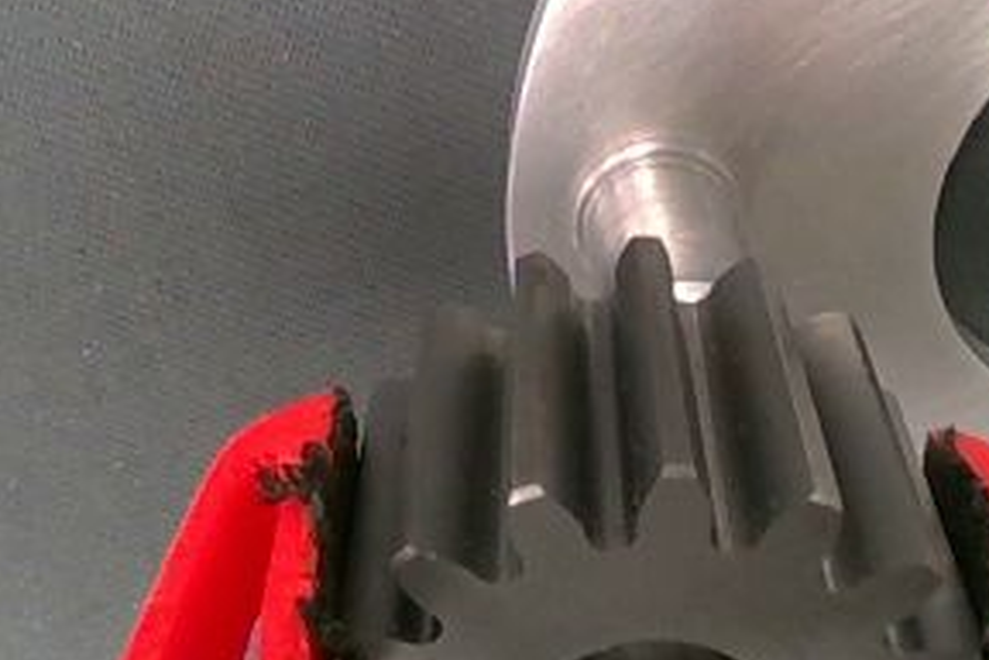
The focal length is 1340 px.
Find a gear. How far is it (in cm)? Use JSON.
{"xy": [654, 603], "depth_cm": 7.7}
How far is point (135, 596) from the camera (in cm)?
16.2
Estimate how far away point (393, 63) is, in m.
0.13
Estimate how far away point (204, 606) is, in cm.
7.5
